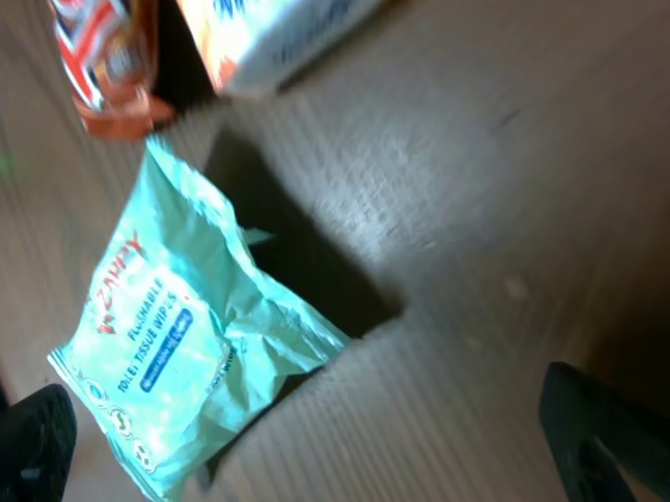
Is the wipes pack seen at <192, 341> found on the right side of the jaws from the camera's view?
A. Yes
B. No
B. No
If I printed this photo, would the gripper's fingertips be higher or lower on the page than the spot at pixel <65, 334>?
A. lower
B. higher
A. lower
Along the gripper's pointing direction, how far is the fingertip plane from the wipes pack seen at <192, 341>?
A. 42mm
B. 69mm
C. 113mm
A. 42mm
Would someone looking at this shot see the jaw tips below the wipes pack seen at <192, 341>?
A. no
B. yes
B. yes
